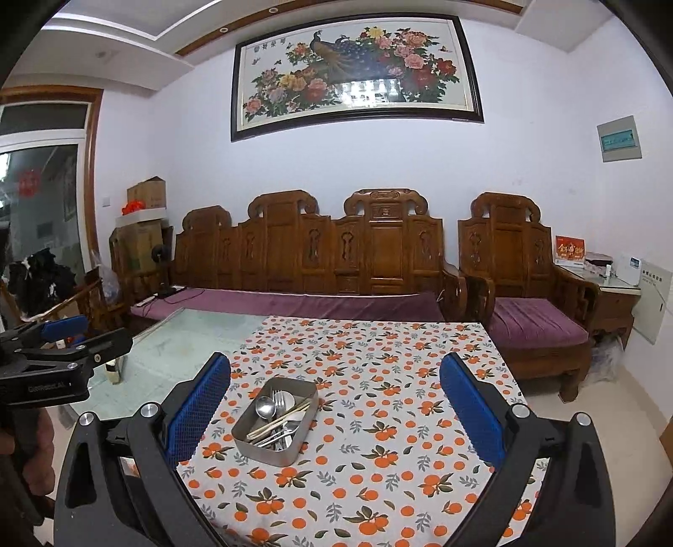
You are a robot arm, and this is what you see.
Range to the point at (x=486, y=465)? Measure in centimetres.
=> Approximately 32.5 centimeters.
Q: distance between the point at (x=515, y=373) and the fork at (x=278, y=400)? Measure in centimetres.
=> Approximately 101.0 centimeters.
distance from camera to the point at (x=555, y=328)? Measure in centimetres.
=> Approximately 87.3 centimeters.
So how far away from us is the fork at (x=278, y=400) in this picture? Measure in centimetres.
=> Approximately 53.3 centimeters.
Depth of the point at (x=272, y=458) from the viewer? Measure in centimetres.
=> Approximately 37.1 centimeters.
